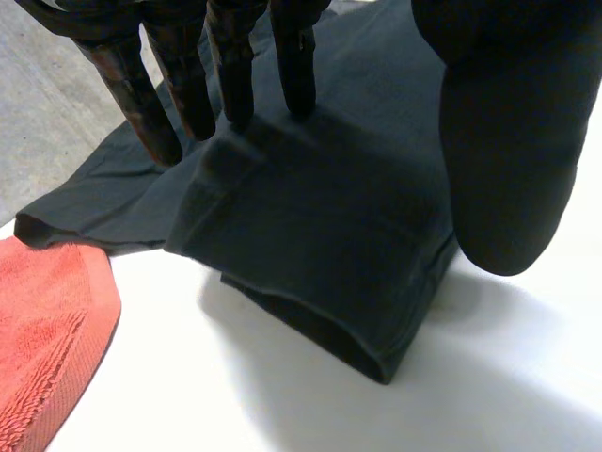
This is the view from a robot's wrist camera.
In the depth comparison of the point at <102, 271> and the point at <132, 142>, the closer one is the point at <102, 271>.
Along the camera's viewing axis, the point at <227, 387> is 0.16 meters out.
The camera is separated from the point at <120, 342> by 0.20 meters.
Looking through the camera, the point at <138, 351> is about 0.19 meters away.
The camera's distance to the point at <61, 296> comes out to 0.24 meters.
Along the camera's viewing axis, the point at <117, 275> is 0.24 meters out.
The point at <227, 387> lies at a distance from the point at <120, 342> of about 0.07 meters.
